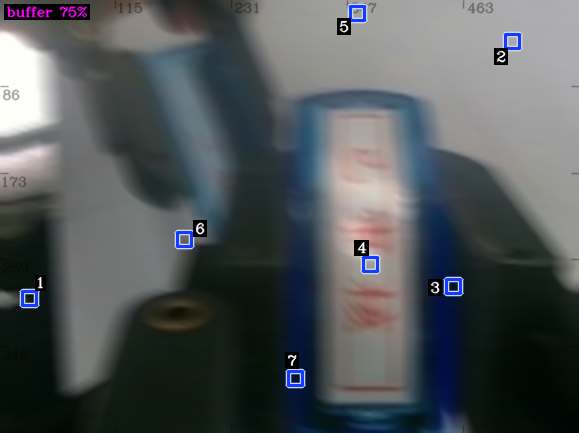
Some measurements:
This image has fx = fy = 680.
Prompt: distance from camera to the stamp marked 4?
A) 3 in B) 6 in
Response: A

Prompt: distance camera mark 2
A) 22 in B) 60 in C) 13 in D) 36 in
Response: C

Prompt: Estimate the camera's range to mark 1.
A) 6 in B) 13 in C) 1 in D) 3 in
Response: B

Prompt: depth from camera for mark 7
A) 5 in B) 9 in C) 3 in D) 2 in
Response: C

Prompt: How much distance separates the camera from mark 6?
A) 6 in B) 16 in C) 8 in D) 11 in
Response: D

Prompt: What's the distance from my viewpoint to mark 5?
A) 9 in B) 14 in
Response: B

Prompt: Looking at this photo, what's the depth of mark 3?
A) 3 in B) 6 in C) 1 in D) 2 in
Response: A

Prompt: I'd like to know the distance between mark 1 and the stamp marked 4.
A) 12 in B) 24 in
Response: A

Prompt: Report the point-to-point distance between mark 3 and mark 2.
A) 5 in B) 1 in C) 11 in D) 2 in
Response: C

